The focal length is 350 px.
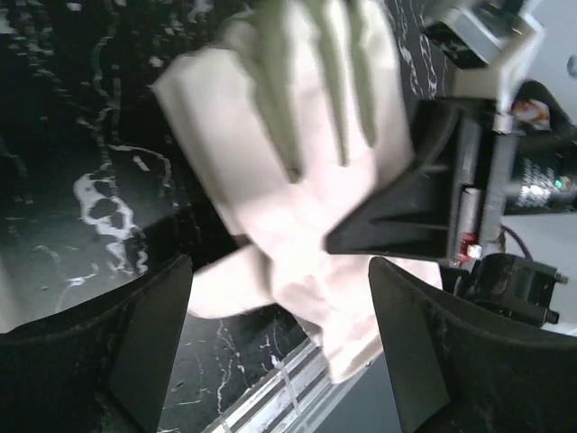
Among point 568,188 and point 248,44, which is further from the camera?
point 568,188

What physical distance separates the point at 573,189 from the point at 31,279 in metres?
0.312

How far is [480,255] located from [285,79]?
0.162 m

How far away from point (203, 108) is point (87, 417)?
0.112 meters

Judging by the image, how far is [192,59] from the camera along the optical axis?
136 millimetres

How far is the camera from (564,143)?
0.686 feet

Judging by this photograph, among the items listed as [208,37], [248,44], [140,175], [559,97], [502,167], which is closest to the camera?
[248,44]

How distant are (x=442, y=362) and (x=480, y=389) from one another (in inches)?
0.64

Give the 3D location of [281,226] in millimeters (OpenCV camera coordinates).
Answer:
(0, 4, 202)

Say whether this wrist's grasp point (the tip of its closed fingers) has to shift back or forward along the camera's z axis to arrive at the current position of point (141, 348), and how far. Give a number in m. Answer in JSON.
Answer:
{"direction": "back", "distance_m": 0.051}

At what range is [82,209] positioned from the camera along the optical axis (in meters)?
0.198

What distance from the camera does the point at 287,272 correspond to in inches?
8.80

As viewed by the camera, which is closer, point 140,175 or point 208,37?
point 140,175

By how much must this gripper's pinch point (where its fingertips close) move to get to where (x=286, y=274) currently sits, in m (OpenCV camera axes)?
(0.004, 0.016, 0.075)

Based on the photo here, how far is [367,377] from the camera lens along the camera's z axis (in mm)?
413

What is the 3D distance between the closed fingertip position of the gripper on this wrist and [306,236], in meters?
0.073

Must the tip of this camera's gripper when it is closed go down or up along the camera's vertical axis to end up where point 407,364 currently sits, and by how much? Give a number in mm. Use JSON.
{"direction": "down", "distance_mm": 25}

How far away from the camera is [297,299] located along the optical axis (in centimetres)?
23.5

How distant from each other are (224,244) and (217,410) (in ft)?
0.424

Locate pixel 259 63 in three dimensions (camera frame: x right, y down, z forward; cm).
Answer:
(-1.0, -6.7, 15.1)

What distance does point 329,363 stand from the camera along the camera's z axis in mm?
253

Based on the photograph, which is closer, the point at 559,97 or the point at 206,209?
the point at 206,209

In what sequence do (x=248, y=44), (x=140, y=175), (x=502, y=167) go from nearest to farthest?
1. (x=248, y=44)
2. (x=502, y=167)
3. (x=140, y=175)

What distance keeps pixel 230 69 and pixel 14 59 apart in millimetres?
117

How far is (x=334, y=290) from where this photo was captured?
0.823ft

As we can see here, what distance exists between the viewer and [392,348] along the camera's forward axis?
0.393 feet

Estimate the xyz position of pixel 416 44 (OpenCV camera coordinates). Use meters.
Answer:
(0.170, -0.221, 0.442)
